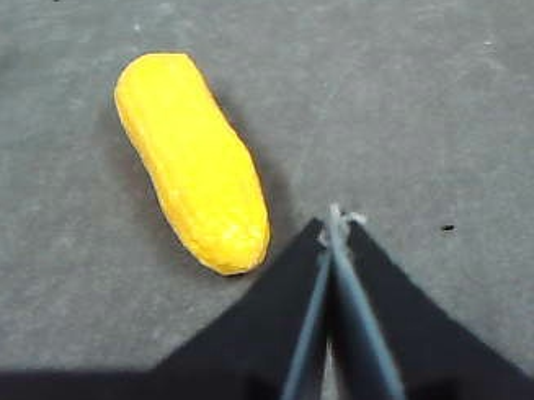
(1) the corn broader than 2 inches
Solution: No
